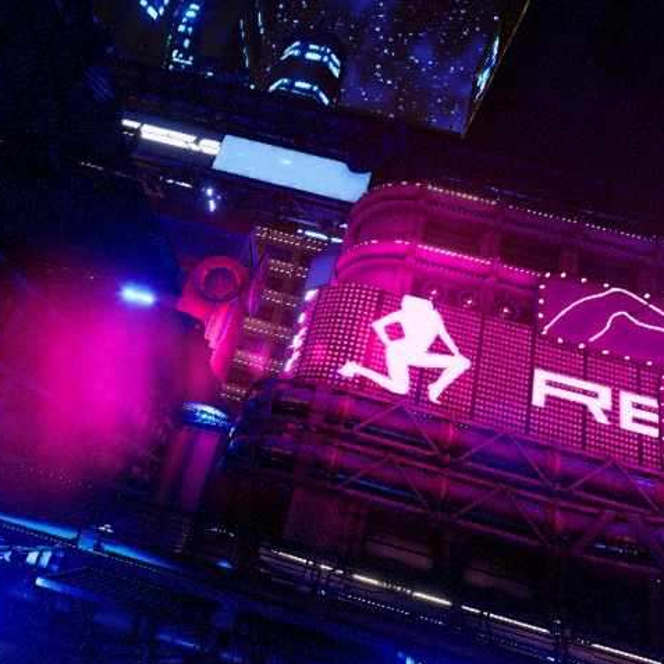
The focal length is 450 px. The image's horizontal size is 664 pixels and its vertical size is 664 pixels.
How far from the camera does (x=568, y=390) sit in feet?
80.3

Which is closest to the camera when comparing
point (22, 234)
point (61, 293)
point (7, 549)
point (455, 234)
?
point (7, 549)

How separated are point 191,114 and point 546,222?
30.2 metres

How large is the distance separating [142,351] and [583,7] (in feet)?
182

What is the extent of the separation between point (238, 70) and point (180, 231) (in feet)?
180

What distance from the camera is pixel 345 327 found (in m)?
24.6

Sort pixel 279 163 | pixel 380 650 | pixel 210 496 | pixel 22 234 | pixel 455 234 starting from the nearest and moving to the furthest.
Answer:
pixel 380 650, pixel 22 234, pixel 455 234, pixel 210 496, pixel 279 163

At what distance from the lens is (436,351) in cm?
2444

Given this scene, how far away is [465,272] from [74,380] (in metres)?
22.3

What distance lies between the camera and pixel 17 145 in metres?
7.10

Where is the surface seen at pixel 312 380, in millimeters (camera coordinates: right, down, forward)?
(-1033, 2438, 21782)

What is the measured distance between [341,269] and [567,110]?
143 ft

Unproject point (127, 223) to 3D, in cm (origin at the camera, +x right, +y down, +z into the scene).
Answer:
(-419, -220, 886)

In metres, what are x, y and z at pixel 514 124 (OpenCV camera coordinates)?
(22.84, -26.18, 60.58)

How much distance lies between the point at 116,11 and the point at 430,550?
99553 millimetres

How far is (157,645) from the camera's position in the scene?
1002 centimetres

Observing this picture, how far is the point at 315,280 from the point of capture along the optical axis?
44242mm

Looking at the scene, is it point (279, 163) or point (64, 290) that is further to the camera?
point (279, 163)

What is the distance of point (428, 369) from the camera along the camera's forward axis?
2395 cm

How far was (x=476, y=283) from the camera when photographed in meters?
28.3

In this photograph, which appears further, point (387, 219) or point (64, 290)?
point (387, 219)

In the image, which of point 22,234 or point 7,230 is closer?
point 7,230

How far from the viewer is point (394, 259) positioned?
28.0 meters
